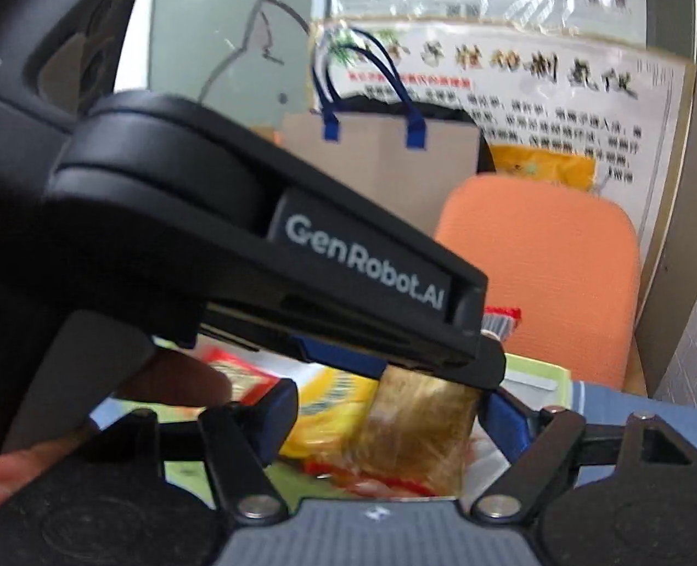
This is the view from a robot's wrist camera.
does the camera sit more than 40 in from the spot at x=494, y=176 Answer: no
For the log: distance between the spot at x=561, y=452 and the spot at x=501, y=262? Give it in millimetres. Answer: around 599 mm
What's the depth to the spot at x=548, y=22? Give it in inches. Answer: around 27.8 in
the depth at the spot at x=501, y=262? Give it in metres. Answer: around 0.628 m
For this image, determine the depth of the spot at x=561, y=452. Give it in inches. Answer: around 2.7 in
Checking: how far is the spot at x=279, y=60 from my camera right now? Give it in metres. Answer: around 1.107 m
